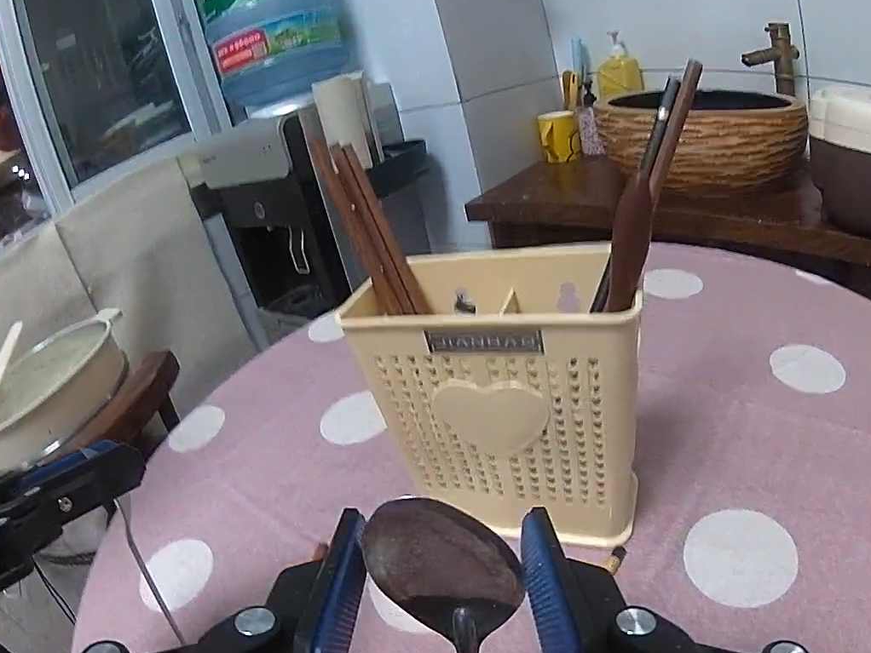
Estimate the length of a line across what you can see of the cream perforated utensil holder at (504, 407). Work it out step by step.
Actual size: about 13.2 cm
Edge pixels: (368, 388), (636, 396)
Size in the image = sqrt((636 - 368)^2 + (396 - 388)^2) = 268 px
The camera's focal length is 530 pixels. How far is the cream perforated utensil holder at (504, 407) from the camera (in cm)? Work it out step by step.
Distance = focal length * actual size / size in the image = 530 * 13.2 / 268 = 26.1 cm
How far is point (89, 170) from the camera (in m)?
0.828
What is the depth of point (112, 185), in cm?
84.2
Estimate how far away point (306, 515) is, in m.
0.366
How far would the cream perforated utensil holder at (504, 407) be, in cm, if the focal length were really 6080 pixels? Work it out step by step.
Distance = focal length * actual size / size in the image = 6080 * 13.2 / 268 = 299.5 cm
